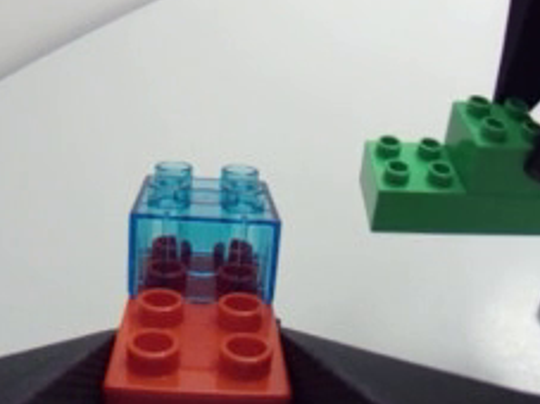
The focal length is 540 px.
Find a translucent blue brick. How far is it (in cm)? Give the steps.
Pixel: (205, 226)
Edge pixels: (129, 231), (279, 231)
Span in pixels = 279 - 129 = 150 px
Real span ~ 3.1 cm
Distance = focal length * real span / span in pixels = 540 * 3.1 / 150 = 11.2 cm
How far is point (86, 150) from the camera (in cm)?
44.1
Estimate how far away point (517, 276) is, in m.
0.250
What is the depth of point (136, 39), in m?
0.596
